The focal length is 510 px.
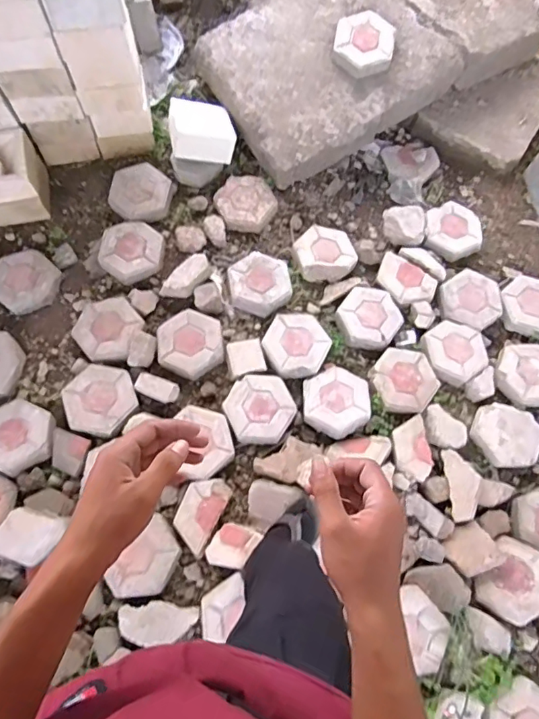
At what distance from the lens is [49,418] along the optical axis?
4.845 ft

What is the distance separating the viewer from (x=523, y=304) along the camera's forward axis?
67.27 inches

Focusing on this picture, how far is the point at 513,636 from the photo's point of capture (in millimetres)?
1343

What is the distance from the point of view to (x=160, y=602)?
133.3 centimetres

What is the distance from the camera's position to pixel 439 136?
1894 mm

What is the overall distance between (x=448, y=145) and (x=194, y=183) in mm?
959

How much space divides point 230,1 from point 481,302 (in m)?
1.667

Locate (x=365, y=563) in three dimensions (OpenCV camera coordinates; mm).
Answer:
(76, 160, 398)

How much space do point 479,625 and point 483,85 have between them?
1.838 metres

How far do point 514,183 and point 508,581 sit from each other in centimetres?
138.4

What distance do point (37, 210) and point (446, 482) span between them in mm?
1559

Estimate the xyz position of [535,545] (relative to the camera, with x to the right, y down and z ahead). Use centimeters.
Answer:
(73.4, 51.5, 140.3)

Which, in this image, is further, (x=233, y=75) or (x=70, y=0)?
(x=233, y=75)

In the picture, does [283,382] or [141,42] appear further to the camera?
[141,42]

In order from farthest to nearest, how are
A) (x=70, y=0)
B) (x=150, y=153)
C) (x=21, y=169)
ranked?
(x=150, y=153) > (x=21, y=169) > (x=70, y=0)

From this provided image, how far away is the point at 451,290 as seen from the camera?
1.705 meters

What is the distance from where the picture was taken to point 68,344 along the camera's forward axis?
1.623m

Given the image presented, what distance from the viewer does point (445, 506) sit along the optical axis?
1436 mm

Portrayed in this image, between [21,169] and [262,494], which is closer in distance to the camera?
[262,494]

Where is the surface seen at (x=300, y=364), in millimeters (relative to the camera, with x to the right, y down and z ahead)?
(97, 16, 1580)

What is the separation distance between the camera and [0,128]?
1.672m

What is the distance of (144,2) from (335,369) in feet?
5.144

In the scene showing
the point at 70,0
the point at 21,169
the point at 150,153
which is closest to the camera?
the point at 70,0
